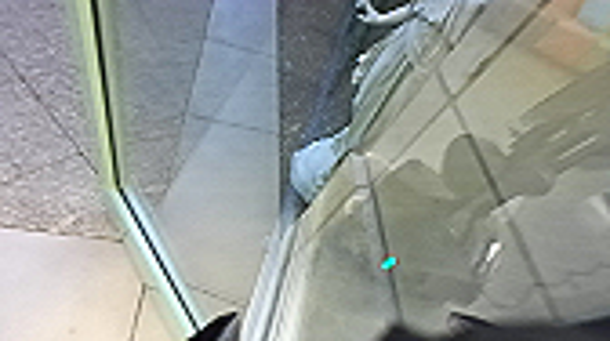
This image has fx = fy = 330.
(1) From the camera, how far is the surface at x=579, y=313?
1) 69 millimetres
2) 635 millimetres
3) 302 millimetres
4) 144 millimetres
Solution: 4) 144 millimetres
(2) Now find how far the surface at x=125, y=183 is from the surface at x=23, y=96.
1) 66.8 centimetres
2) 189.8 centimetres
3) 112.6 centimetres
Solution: 1) 66.8 centimetres
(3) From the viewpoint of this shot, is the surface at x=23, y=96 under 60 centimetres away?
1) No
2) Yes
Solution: 1) No
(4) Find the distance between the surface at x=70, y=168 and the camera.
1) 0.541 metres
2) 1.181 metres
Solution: 2) 1.181 metres
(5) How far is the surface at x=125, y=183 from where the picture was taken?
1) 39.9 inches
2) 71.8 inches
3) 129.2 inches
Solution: 1) 39.9 inches
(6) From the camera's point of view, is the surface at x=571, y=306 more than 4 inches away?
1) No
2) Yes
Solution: 2) Yes
